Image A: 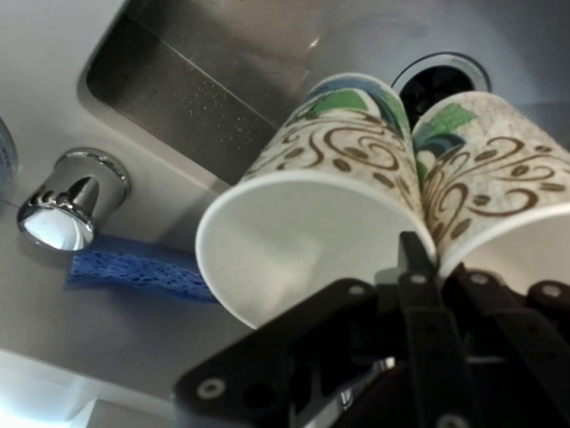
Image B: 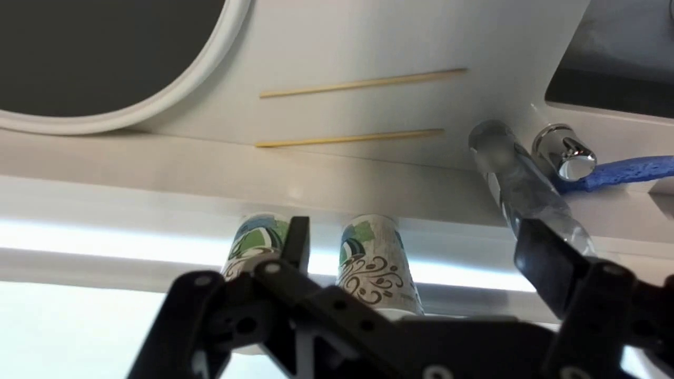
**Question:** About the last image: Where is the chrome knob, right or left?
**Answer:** right

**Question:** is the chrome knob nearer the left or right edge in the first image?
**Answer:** left

